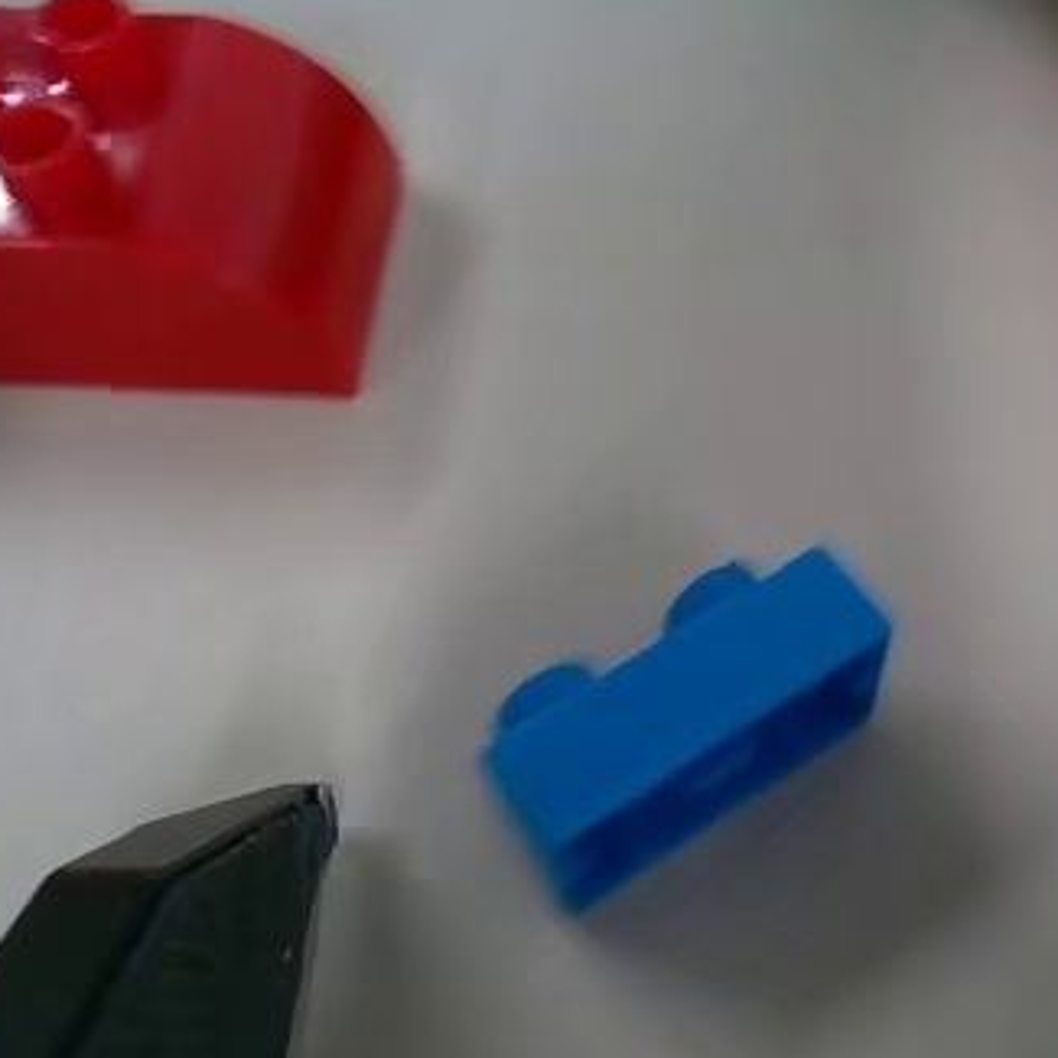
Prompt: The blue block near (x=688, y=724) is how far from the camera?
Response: about 9.0cm

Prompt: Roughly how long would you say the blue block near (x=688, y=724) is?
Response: about 3.1cm

